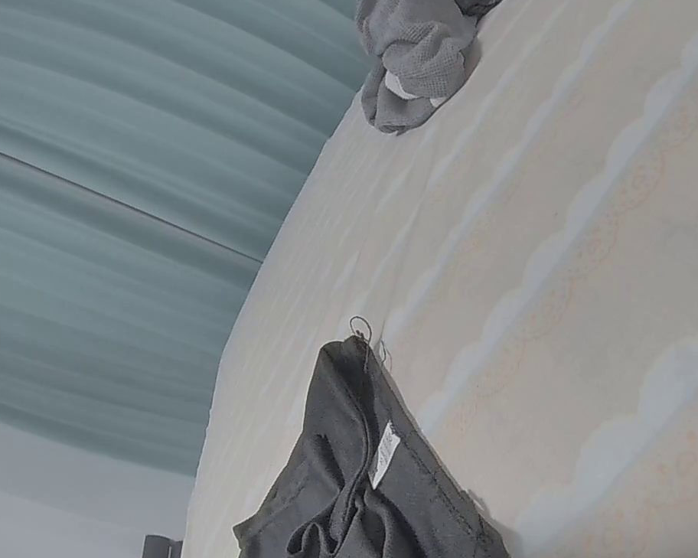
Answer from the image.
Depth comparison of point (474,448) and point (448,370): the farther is point (448,370).
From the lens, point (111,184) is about 1.586 m away.
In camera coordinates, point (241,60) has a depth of 1.429 m.
